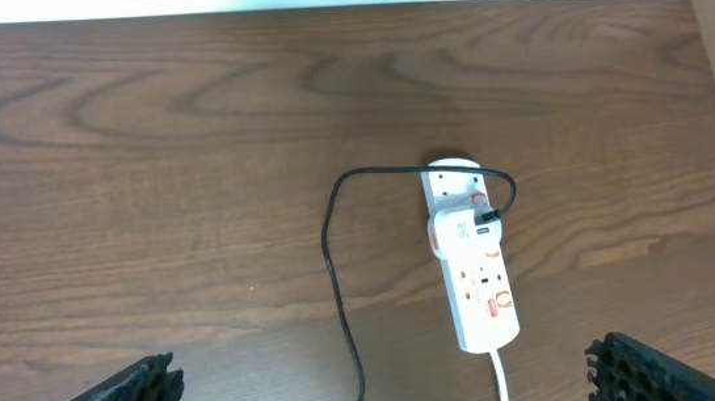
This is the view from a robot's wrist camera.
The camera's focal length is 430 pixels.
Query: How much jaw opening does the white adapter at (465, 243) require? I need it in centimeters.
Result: Somewhere near 7 cm.
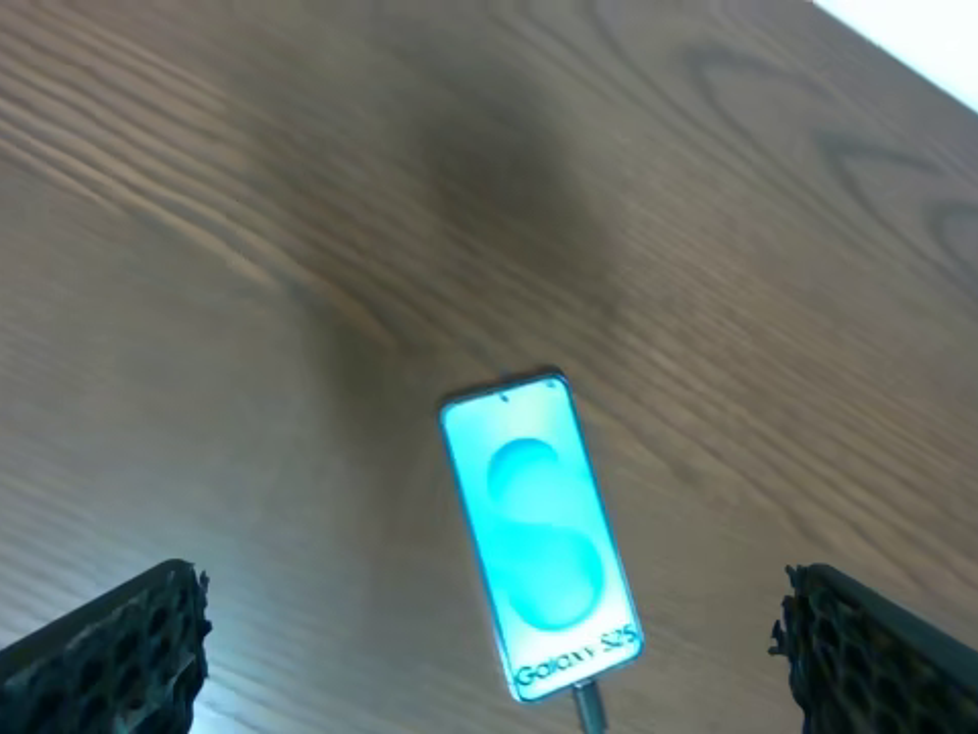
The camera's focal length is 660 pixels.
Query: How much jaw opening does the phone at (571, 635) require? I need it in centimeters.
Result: Somewhere near 7 cm.
